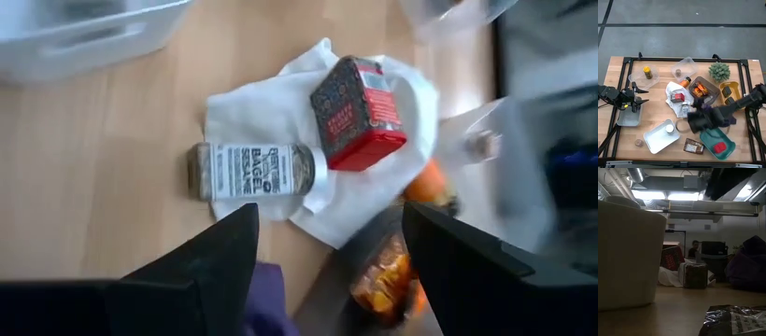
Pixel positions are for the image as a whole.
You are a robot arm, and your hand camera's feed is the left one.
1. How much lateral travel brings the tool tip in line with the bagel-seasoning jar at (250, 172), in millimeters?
Probably 47 mm to the left.
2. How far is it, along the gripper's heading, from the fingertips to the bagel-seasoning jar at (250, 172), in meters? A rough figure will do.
Estimated 0.12 m.
